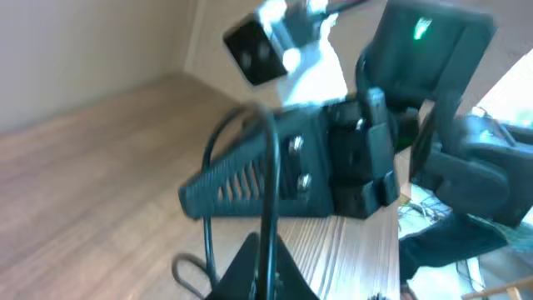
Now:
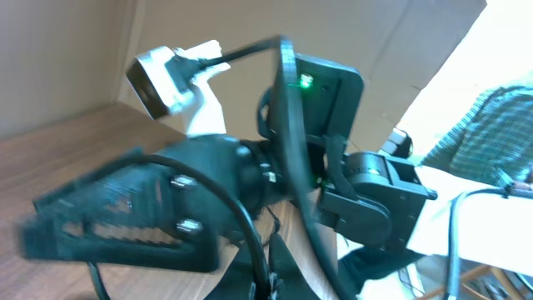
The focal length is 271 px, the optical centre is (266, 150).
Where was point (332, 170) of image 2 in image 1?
[442, 127]
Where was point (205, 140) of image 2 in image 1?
moved
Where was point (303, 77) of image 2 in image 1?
[421, 21]
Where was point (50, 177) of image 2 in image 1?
[131, 138]
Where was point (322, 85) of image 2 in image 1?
[440, 32]
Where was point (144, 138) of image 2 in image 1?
[208, 107]
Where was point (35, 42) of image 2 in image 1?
[118, 12]
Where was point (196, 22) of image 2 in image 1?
out of view
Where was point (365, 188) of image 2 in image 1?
[480, 153]
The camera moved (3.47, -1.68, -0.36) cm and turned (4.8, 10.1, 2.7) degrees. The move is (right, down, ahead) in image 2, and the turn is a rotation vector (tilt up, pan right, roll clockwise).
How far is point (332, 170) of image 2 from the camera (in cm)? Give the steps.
Same point in image 1: (442, 127)
Lens distortion: small
With the camera's turn undone = (442, 127) rotated by (-4.8, -10.1, -2.7) degrees = (379, 144)
Shift in x = 379 − 332 = 47 px
Pixels from centre = 379 − 266 = 113 px
Depth = (focal length × move right − pixels from centre × move ahead) / shift = (271 × 3.47 − 113 × (-0.36)) / 47 = (940.37 − (-40.68)) / 47 = 981.05 / 47 = 20.9 cm
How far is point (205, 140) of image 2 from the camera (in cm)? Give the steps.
Same point in image 1: it moved, so can't triangulate
Depth ≈ 14.6 cm
